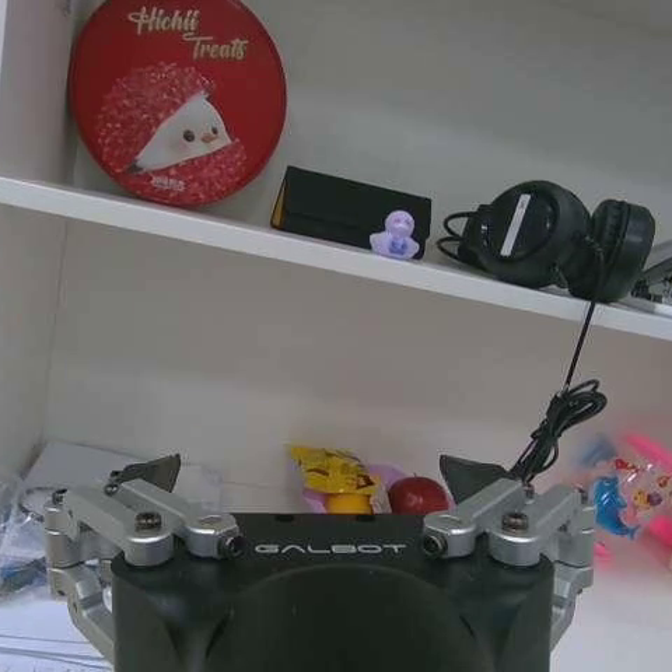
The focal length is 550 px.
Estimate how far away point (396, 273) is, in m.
0.45
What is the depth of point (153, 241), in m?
0.65
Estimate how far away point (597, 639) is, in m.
0.58
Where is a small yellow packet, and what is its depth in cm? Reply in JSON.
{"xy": [333, 472], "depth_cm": 65.9}
